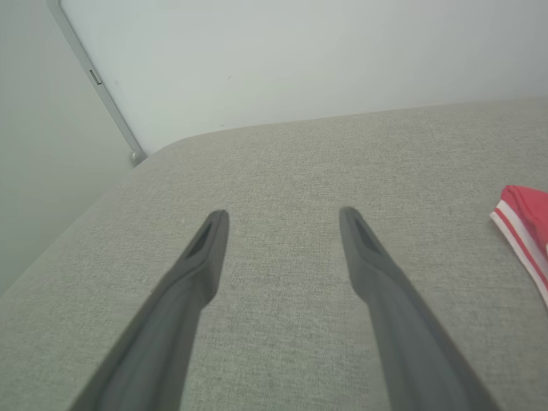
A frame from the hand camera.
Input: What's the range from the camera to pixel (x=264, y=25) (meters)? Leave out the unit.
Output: 0.543
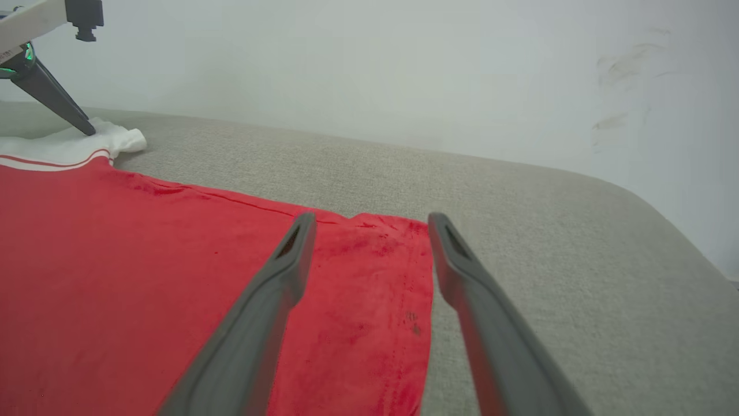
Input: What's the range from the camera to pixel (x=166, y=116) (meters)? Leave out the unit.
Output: 0.404
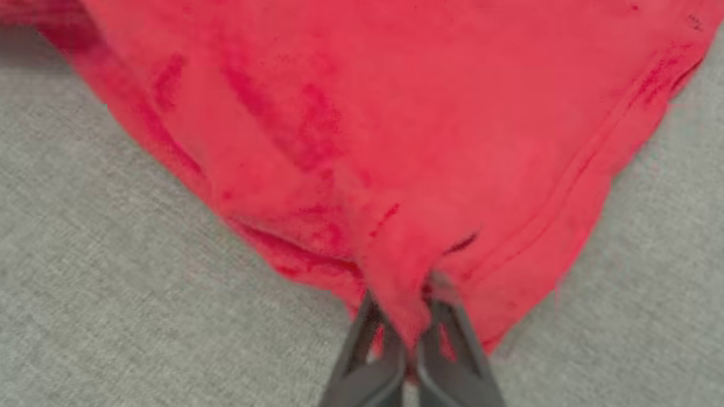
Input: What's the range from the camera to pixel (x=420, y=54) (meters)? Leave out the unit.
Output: 0.221
